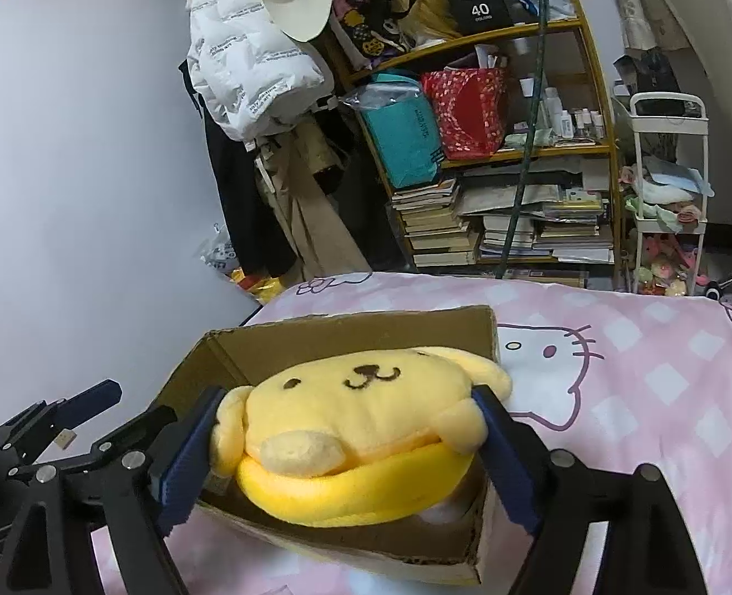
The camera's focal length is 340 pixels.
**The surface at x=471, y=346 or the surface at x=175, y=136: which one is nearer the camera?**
the surface at x=471, y=346

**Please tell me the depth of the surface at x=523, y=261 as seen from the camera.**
95.1cm

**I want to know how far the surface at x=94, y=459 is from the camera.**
10.5cm

